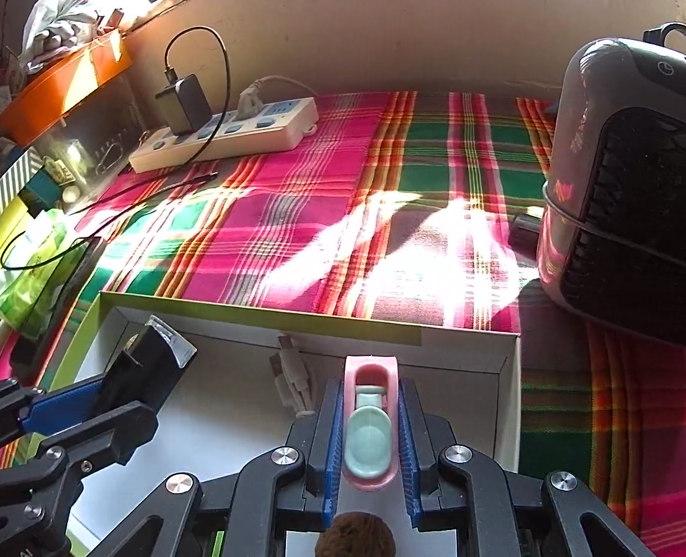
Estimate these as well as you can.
Camera-to-pink clip near 370,419 range?
[A] 195 millimetres
[B] 710 millimetres
[C] 102 millimetres
[D] 372 millimetres
=> [C] 102 millimetres
So how far is the pink clip near 370,419 from the surface at 444,166?
[A] 209 millimetres
[B] 965 millimetres
[C] 450 millimetres
=> [A] 209 millimetres
How far away does the surface at 267,169 sit from the point where this was shot?
[A] 295 millimetres
[B] 490 millimetres
=> [A] 295 millimetres
Along the viewing direction, how far away is the surface at 189,346?
[A] 92 millimetres
[B] 139 millimetres
[C] 61 millimetres
[D] 211 millimetres
=> [B] 139 millimetres
Which is nearest the camera out of the surface at 591,267 and the surface at 377,199?
[A] the surface at 377,199
[B] the surface at 591,267
=> [B] the surface at 591,267
Give an estimate of the distance between the surface at 459,310 and the surface at 591,267.
[A] 40 millimetres
[B] 70 millimetres
=> [B] 70 millimetres
